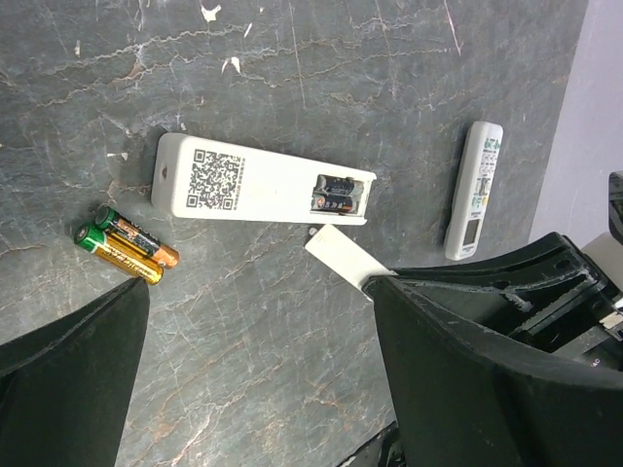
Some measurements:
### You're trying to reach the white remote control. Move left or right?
right

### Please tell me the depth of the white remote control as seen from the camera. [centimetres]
about 38.4 cm

